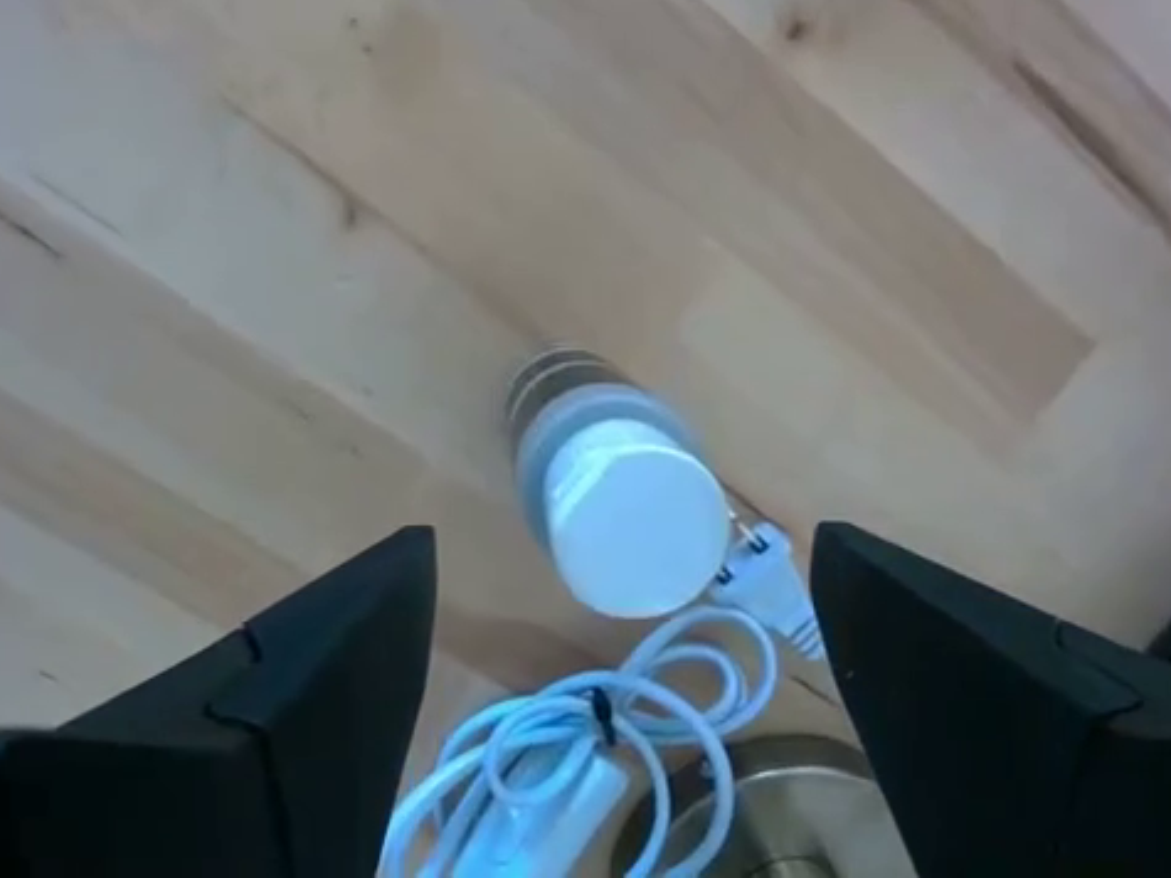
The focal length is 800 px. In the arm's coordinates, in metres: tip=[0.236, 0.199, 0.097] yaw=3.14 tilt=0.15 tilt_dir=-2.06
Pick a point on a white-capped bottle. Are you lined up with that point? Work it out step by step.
White-capped bottle: pixel (617, 504)
Spot straight below the gripper: (634, 533)
Offset right in the image: about -0.002 m
Offset up in the image: about 0.005 m
Image right, in the arm's axes = (cos(yaw), sin(yaw)) = (cos(3.14), sin(3.14)) = (-1.000, 0.002)
Image up, in the arm's axes = (-sin(yaw), cos(yaw)) = (-0.002, -1.000)
Move = offset right * image right + offset up * image up = -0.002 * (-1.000, 0.002) + 0.005 * (-0.002, -1.000) = (0.002, -0.005) m
Goal = tip + move = (0.236, 0.199) + (0.002, -0.005) = (0.238, 0.194) m
Length of the move = sqrt(0.002^2 + (-0.005)^2) = 0.005 m
Lined up (within 0.02 m)? 0.005 < 0.02, so yes
